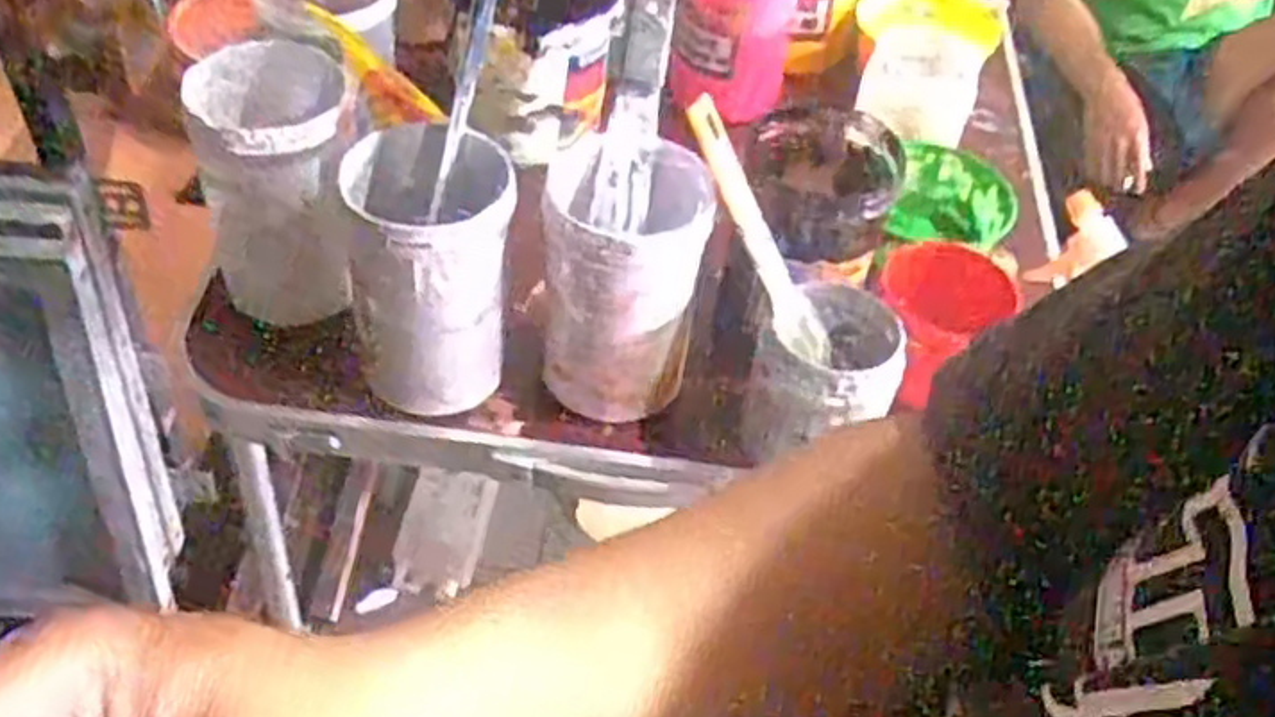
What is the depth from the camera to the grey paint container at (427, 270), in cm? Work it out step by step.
Edge pixels: (427, 124), (427, 418)
Actual size across the line of sight ≈ 17.3 cm
Apparent size = 418 - 124 = 294 px
Focal length ≈ 1140 px
Distance from the camera = focal length · actual size / apparent size = 1140 · 17.3 / 294 = 67.1 cm
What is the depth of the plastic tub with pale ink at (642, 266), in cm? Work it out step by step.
Edge pixels: (599, 135), (599, 424)
Actual size across the line of sight ≈ 17.3 cm
Apparent size = 424 - 135 = 289 px
Distance from the camera = focal length · actual size / apparent size = 1140 · 17.3 / 289 = 68.2 cm
